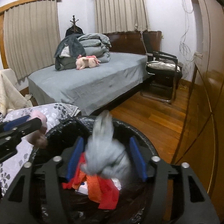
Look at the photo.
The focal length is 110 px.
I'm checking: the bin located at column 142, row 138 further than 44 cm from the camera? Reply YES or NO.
NO
